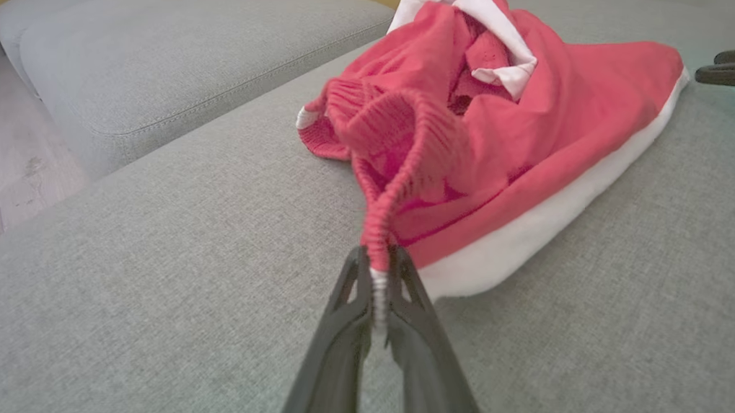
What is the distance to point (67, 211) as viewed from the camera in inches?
9.61

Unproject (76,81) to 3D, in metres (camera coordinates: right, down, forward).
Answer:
(-0.445, -0.191, 0.549)

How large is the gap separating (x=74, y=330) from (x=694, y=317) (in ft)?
0.849

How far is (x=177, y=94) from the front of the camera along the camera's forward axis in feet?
1.505

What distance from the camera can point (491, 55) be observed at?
211 millimetres

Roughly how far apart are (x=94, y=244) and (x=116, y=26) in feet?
2.332

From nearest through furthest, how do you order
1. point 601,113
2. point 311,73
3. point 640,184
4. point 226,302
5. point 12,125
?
1. point 226,302
2. point 640,184
3. point 601,113
4. point 311,73
5. point 12,125

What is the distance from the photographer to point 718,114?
217 mm

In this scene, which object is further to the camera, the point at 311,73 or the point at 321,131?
the point at 311,73

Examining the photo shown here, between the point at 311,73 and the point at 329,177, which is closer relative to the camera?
the point at 329,177

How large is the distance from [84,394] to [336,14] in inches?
24.30

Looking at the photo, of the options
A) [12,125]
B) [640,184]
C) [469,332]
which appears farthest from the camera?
[12,125]

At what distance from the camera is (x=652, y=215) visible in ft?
0.526

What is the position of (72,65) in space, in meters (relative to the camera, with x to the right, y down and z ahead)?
(-0.498, -0.240, 0.606)

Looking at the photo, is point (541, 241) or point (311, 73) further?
point (311, 73)

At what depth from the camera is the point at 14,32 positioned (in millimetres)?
1160

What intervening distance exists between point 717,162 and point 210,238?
0.278 m

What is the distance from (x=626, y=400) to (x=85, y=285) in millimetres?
238

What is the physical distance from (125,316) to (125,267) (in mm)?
34

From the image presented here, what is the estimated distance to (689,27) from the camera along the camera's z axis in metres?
0.339

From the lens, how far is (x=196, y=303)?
15.6 centimetres

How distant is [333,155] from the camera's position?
0.709ft

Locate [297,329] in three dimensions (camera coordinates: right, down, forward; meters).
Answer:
(-0.028, 0.049, 0.139)
